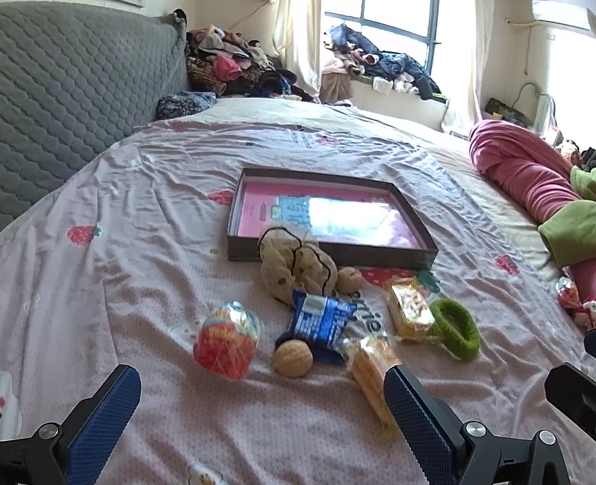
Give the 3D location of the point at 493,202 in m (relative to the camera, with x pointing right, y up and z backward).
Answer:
(0.580, 0.136, -0.722)

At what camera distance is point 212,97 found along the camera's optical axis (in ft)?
4.464

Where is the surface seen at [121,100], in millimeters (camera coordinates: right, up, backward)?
(-605, 540, -827)

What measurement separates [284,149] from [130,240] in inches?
18.00

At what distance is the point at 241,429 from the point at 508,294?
42.3 cm

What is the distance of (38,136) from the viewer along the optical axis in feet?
1.496

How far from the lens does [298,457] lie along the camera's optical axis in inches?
6.86

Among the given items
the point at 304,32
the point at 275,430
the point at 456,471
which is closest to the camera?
the point at 456,471

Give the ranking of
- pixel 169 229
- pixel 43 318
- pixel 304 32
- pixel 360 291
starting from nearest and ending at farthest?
pixel 43 318, pixel 360 291, pixel 169 229, pixel 304 32

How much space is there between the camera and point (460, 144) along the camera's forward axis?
1419mm

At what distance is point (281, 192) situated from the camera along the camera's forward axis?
1.757ft

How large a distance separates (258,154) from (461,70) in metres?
2.858

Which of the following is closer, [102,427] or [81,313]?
[102,427]

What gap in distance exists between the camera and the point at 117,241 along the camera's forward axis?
0.362 meters

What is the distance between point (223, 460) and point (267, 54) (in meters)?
2.759

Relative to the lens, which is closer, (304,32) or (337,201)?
(337,201)

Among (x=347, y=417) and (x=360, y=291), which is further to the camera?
(x=360, y=291)

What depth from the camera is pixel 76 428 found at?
0.051 metres

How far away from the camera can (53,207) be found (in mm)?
392

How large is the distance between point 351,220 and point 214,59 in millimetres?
1706

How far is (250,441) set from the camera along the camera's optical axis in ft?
0.597

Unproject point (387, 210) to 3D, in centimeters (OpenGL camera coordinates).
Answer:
(16.9, 6.3, -53.4)

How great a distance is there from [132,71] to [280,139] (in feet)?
2.298
